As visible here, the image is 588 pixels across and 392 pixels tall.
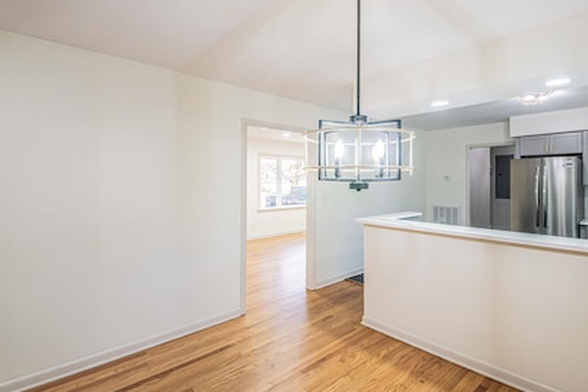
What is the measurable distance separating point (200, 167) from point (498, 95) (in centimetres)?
276

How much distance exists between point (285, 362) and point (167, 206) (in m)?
1.67

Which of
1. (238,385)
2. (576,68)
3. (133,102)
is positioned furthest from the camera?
(133,102)

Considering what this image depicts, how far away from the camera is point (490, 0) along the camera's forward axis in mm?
1593

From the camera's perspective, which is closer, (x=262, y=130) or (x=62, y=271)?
(x=62, y=271)

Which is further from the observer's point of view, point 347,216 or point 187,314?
point 347,216

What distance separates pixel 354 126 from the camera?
153 cm

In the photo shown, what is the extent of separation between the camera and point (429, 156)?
5.68 meters

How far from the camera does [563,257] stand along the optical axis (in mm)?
1836

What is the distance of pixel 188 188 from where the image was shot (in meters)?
3.23

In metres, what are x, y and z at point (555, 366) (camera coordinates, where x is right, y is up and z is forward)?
(1.72, -1.12, 1.91)

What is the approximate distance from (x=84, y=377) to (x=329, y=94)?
127 inches

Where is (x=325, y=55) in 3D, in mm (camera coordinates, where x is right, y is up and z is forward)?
(284, 1179, 2591)

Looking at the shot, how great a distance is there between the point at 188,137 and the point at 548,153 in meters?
4.59

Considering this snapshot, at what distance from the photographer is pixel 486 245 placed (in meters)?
2.23

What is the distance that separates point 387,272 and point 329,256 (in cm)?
145

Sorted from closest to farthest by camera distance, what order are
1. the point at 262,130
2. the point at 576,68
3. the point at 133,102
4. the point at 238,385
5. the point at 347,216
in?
1. the point at 576,68
2. the point at 238,385
3. the point at 133,102
4. the point at 347,216
5. the point at 262,130

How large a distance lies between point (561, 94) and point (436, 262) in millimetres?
2493

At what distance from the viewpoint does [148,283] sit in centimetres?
308

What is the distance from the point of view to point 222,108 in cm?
334

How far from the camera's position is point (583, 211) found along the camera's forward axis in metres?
3.79

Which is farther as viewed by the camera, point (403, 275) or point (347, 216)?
point (347, 216)

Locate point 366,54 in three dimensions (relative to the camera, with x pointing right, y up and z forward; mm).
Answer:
(613, 1165, 2477)
